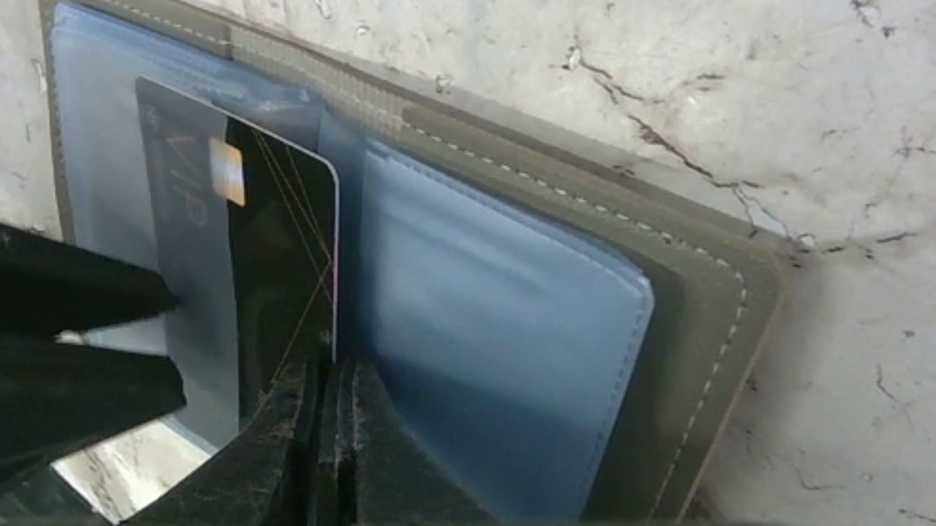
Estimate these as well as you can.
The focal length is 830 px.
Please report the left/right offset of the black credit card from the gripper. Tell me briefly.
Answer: Taken left-right from the claw, the black credit card is located 16mm to the left.
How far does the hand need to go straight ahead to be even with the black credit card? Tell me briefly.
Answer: The along-axis distance from the fingertips to the black credit card works out to 29mm.
